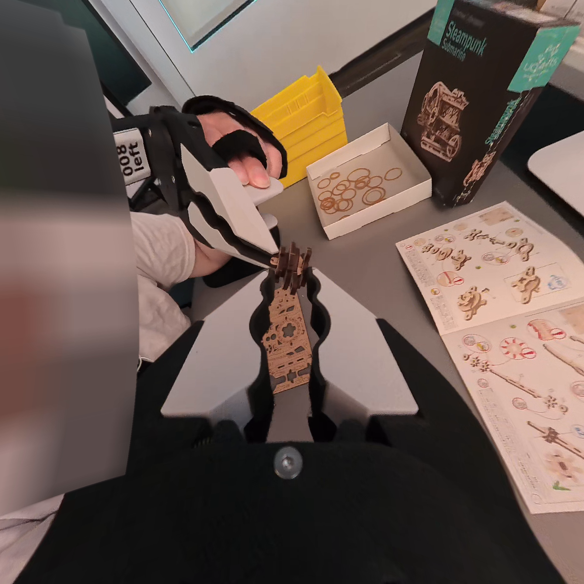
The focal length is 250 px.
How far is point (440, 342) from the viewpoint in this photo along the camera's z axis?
27.9cm

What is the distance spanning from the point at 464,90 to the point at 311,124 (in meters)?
0.241

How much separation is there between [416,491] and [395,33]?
322.4 cm

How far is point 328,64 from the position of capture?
225.0cm

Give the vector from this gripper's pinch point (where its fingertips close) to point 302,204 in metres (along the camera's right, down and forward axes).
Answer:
(0.023, -0.167, 0.350)

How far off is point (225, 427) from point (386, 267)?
0.337 metres

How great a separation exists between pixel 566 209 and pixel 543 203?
22mm

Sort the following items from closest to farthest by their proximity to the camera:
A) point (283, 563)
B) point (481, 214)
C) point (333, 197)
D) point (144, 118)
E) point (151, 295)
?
point (283, 563) → point (144, 118) → point (481, 214) → point (151, 295) → point (333, 197)

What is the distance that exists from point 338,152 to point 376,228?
0.199m

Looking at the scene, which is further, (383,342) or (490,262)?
(490,262)

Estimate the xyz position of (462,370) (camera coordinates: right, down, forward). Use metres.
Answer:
(0.177, 0.082, 0.255)

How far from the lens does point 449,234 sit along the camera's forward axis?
1.073 ft

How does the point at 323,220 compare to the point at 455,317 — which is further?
the point at 323,220

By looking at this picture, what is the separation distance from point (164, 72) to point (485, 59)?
2817 millimetres

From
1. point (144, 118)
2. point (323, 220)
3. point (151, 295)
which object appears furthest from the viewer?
point (323, 220)

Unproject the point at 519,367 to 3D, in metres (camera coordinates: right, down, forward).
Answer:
(0.220, 0.073, 0.236)

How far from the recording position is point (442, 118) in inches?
12.60

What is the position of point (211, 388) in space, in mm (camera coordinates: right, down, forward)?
(-23, 27, 69)

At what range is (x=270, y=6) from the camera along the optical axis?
193.1 centimetres

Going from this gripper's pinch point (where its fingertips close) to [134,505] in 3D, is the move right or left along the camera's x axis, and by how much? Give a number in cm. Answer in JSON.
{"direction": "left", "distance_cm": 2.7}

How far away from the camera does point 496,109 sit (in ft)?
0.800

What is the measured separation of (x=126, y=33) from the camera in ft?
6.191

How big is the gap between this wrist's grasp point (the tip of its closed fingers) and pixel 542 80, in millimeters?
300

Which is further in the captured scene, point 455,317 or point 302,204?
point 302,204

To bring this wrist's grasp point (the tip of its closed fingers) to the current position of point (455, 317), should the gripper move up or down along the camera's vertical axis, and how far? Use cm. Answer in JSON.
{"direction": "down", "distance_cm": 4.1}

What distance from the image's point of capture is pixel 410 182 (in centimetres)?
40.1

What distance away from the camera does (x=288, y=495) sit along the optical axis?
46 mm
